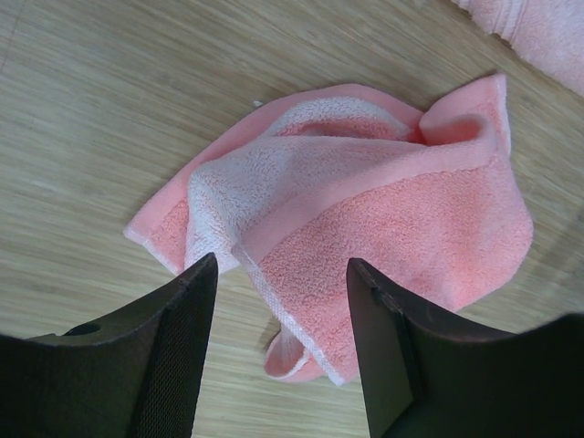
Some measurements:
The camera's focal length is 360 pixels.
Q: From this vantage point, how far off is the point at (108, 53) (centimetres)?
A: 16.2 centimetres
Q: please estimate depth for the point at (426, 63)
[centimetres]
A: 19.3 centimetres
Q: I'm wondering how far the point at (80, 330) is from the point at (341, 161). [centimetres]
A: 12.7 centimetres
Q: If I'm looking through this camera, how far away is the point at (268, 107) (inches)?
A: 7.3 inches
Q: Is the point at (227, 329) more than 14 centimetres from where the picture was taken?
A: Yes
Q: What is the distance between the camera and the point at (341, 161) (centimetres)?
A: 17.0 centimetres
